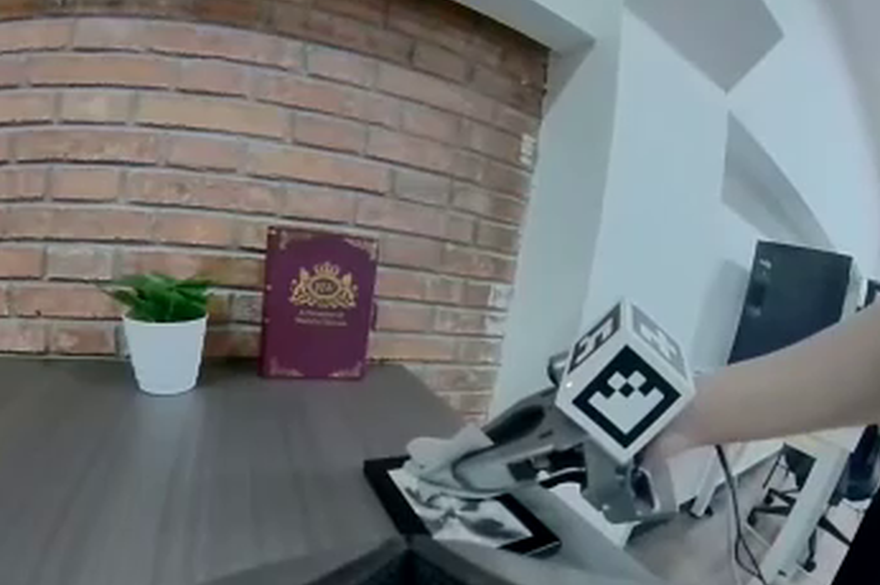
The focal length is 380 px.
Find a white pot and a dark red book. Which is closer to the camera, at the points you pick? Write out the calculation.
White pot: pixel (164, 352), depth ~ 43.0 cm
Dark red book: pixel (316, 275), depth ~ 54.3 cm
Comparison: 43.0 < 54.3
Closer to the camera: white pot
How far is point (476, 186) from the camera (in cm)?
69.2
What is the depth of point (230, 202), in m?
0.549
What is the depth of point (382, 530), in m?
0.281
